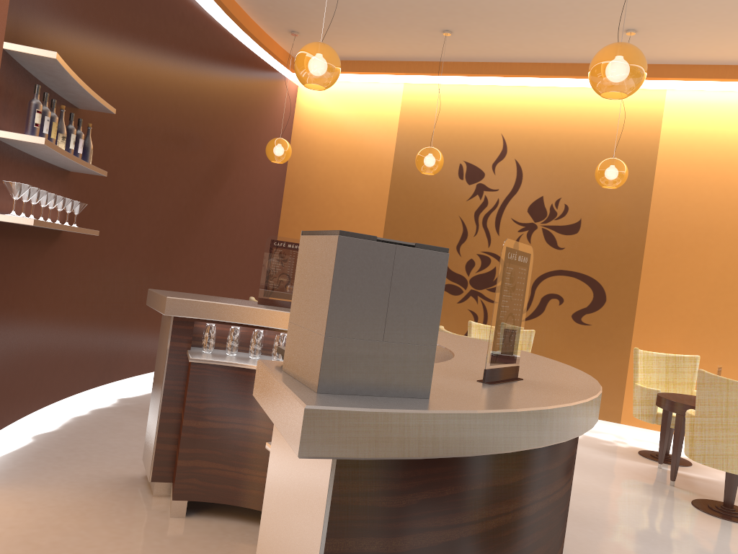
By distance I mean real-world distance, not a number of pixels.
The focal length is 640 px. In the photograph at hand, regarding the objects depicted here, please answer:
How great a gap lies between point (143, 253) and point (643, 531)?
466 centimetres

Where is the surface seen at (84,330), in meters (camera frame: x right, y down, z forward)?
(-2.27, 0.42, 5.10)

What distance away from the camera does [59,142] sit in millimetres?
3896

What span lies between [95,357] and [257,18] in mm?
4053

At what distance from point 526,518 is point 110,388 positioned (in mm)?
5110

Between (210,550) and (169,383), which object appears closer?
(210,550)

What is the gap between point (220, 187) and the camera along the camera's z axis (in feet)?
23.9

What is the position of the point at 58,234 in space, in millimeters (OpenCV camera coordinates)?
(-2157, -297, 4432)

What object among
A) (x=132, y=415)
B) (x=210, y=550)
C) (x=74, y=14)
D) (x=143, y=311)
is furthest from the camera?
(x=143, y=311)

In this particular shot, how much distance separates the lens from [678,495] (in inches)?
194

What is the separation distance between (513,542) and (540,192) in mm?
6425

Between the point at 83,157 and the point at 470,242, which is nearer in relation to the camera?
the point at 83,157

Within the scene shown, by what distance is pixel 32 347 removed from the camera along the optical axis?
168 inches

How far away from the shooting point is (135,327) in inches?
236

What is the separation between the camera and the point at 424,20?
6.50m

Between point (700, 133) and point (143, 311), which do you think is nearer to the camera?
point (143, 311)

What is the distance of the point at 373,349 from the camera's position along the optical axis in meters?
1.37

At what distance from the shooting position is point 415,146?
8.13 meters

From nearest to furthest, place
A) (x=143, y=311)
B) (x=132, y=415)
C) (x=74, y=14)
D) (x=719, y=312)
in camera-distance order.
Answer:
(x=74, y=14) → (x=132, y=415) → (x=143, y=311) → (x=719, y=312)

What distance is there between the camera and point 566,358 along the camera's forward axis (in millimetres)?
7385

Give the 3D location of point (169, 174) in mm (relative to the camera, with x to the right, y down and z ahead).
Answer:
(-1944, -1002, 6236)

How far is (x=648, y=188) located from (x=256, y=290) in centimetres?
492

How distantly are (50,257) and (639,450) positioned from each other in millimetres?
5595
